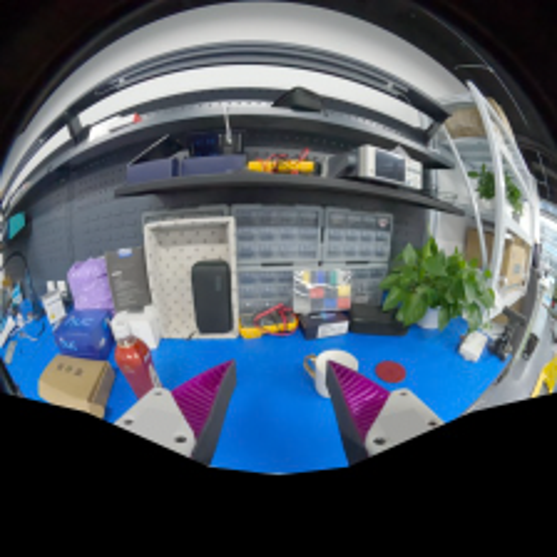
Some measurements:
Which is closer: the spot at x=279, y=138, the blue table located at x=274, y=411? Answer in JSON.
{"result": "blue table located at x=274, y=411"}
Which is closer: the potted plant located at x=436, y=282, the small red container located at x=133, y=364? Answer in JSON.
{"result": "small red container"}
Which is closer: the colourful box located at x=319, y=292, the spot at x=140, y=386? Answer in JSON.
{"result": "spot at x=140, y=386"}
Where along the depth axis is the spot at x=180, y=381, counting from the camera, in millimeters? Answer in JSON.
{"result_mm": 440}
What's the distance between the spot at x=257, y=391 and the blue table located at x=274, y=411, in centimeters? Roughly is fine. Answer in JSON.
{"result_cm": 7}
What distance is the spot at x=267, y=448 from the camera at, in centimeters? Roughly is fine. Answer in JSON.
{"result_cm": 29}
